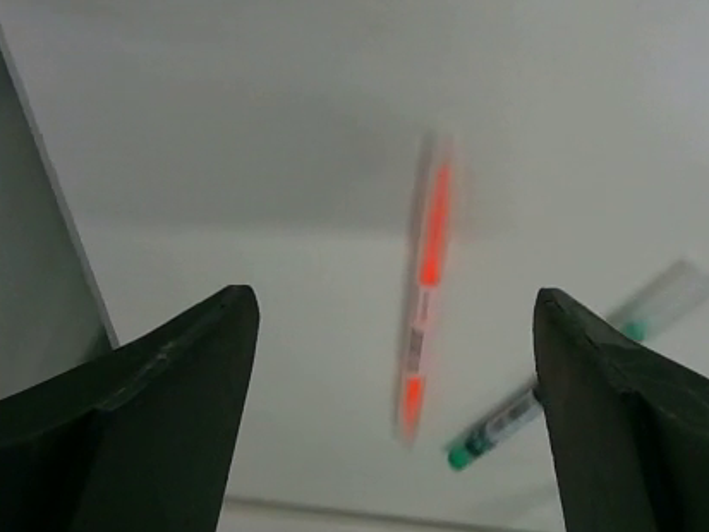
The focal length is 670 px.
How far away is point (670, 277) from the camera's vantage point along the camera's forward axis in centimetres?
22.0

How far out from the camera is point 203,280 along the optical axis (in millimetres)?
266

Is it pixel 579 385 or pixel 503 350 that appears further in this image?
pixel 503 350

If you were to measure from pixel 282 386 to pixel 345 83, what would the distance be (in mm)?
147

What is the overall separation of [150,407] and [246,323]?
0.051 m

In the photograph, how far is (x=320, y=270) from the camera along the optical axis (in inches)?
9.85

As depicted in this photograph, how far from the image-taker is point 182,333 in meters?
0.117

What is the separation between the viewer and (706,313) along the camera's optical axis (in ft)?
0.742

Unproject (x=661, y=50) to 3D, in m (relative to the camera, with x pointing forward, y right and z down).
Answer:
(0.173, 0.084, -0.059)

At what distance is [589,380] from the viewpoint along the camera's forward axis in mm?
100

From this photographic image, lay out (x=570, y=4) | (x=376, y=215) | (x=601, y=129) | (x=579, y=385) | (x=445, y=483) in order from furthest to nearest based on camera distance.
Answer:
(x=445, y=483) > (x=376, y=215) > (x=601, y=129) > (x=570, y=4) > (x=579, y=385)

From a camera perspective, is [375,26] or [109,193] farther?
[109,193]

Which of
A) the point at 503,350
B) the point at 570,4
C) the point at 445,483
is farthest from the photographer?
the point at 445,483

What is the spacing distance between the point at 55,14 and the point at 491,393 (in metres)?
0.206

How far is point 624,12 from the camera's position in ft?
0.553

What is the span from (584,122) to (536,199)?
0.031m

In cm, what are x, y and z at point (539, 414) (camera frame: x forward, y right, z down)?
(27.4, 7.6, 6.1)

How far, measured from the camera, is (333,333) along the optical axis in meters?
0.270

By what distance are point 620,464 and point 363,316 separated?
0.584 feet

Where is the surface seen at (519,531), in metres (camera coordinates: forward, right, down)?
(0.334, 0.082, 0.132)

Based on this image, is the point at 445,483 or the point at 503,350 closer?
the point at 503,350

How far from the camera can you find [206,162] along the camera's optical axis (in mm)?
230

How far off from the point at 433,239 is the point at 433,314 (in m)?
0.036
